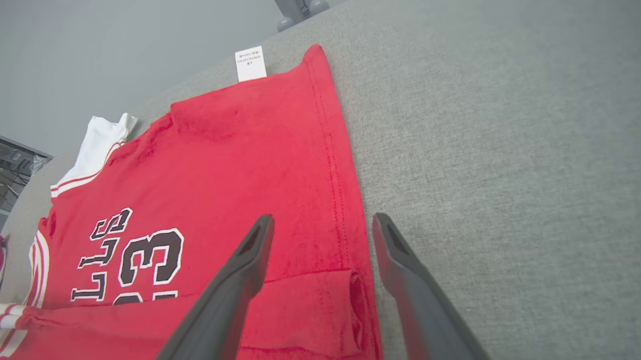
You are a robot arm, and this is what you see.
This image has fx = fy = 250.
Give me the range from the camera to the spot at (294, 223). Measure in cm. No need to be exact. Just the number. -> 15
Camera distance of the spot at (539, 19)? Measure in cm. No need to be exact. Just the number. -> 15
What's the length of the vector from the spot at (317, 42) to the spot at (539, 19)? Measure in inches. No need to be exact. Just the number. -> 6
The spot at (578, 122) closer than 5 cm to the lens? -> No
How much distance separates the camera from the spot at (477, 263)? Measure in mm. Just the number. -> 115
